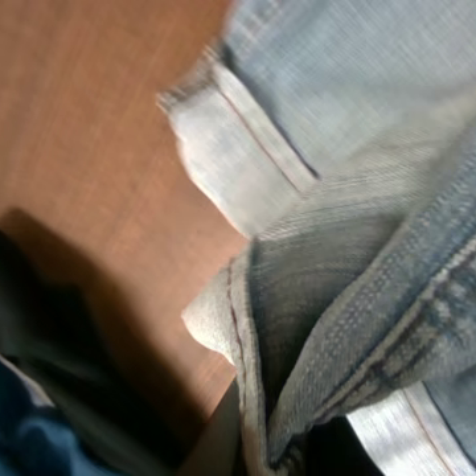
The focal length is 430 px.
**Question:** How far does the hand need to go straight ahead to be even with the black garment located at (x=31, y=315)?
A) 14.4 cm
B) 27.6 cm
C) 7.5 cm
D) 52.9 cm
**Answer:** C)

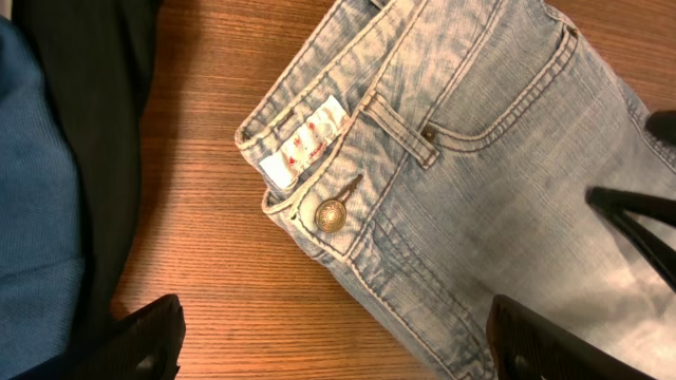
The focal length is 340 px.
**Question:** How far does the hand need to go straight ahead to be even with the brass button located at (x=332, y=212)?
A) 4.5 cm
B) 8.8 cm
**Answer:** B)

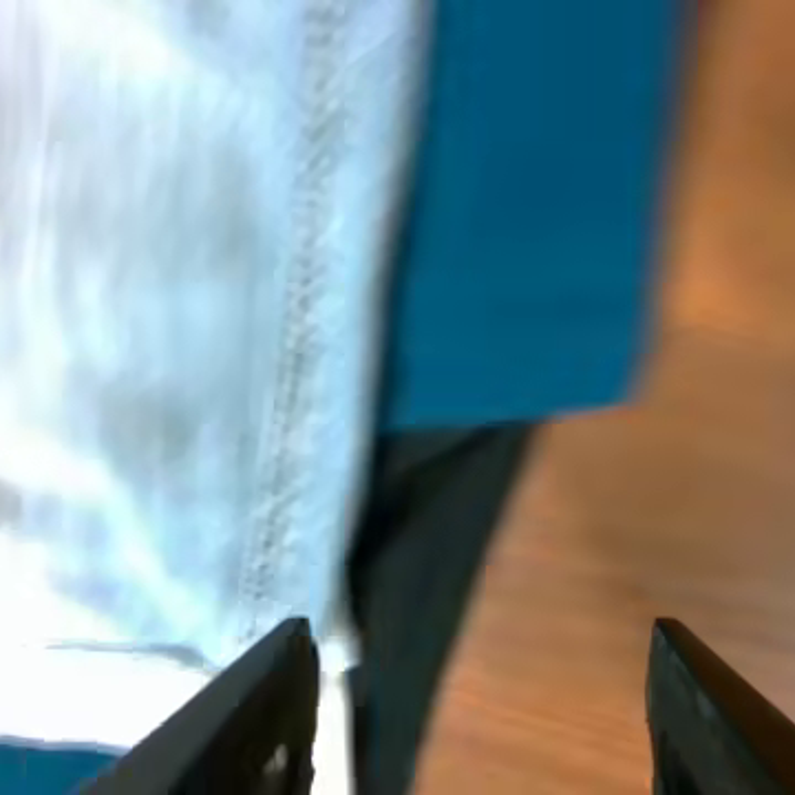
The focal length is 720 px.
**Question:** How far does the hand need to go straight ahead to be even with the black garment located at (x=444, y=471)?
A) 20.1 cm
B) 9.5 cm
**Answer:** B)

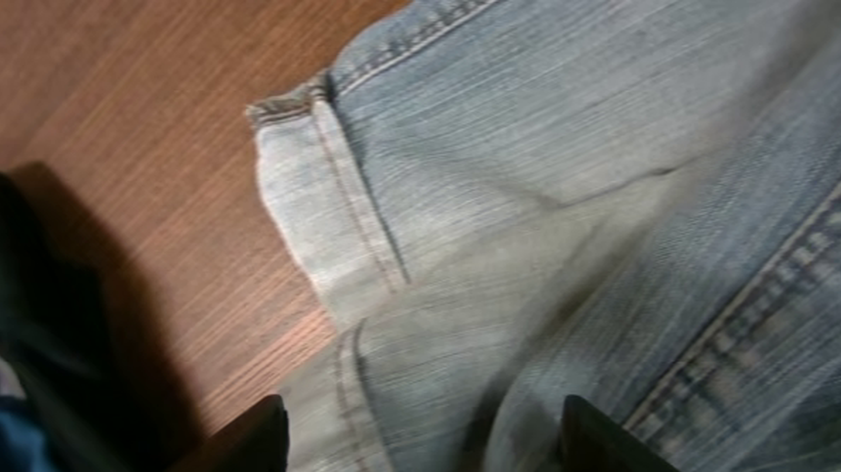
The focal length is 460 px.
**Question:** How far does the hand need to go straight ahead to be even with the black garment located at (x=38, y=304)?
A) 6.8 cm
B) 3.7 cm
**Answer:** A)

